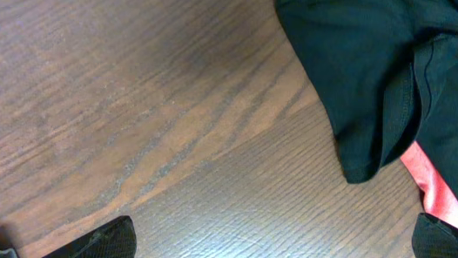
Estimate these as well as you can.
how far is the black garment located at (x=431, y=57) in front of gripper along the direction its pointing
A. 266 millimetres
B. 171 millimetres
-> B.
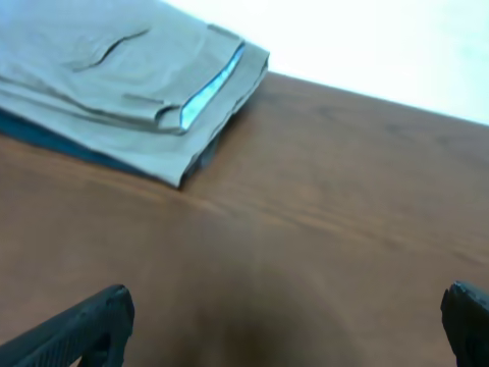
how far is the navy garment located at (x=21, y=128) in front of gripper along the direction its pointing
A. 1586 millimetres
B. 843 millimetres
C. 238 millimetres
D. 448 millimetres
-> C.
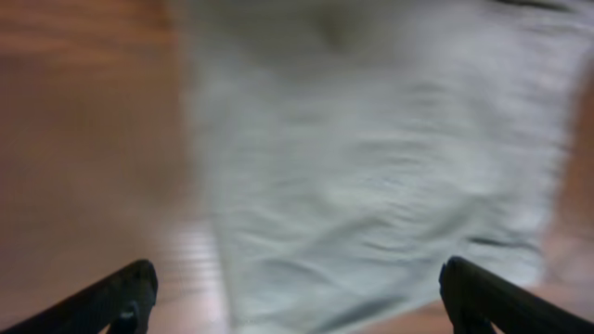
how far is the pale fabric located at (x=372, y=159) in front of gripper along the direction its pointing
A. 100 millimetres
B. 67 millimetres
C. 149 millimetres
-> C.
